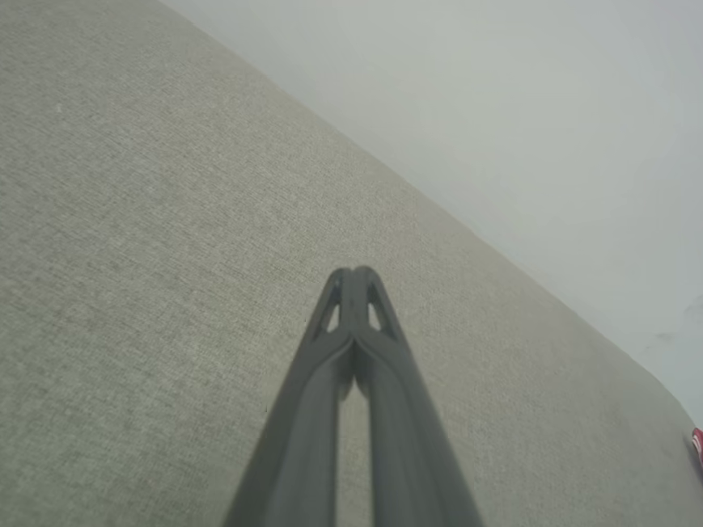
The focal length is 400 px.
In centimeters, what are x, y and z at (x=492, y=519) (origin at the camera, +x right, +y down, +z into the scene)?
(8.2, 15.0, 22.8)

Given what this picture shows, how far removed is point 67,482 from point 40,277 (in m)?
0.082

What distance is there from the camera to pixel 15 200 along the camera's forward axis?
0.587ft

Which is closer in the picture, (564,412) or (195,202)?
(195,202)

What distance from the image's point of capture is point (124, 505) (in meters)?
0.145

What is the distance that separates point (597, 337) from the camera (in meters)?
0.497

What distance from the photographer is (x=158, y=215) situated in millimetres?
216

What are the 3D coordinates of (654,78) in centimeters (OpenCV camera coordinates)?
(41.7, -25.4, 50.5)

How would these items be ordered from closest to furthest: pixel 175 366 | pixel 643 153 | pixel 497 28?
pixel 175 366 → pixel 497 28 → pixel 643 153

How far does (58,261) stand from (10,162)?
60mm

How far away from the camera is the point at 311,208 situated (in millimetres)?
298

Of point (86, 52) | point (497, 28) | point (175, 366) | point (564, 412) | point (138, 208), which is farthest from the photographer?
point (497, 28)

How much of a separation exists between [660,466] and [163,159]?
52.9 centimetres

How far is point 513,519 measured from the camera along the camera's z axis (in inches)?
9.28

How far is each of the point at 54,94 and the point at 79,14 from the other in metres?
0.118

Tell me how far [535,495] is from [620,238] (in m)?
0.558

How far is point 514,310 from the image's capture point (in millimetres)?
392

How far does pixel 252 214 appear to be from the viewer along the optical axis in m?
0.257

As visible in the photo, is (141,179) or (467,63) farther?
(467,63)

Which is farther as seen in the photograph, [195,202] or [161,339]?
[195,202]

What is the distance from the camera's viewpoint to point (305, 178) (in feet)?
1.047

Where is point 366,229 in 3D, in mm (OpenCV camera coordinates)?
(13, -28, 324)

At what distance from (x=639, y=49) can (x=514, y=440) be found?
0.536 m
